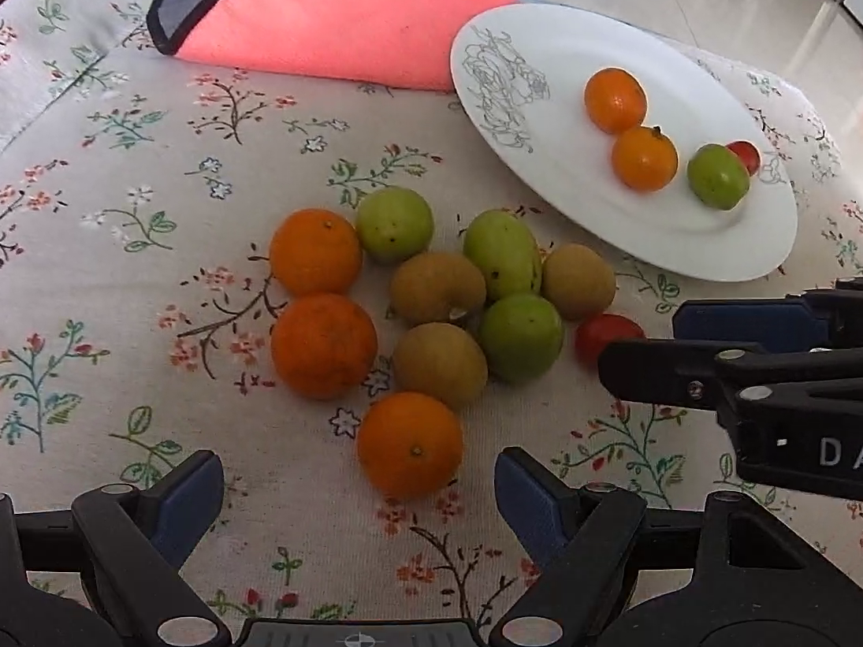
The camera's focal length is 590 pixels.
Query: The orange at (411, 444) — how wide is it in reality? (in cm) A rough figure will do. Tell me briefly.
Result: I'd say 3 centimeters.
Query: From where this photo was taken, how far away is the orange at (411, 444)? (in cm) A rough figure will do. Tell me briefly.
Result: Roughly 16 centimeters.
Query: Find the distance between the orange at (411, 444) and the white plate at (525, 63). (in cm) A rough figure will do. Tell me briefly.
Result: About 23 centimeters apart.
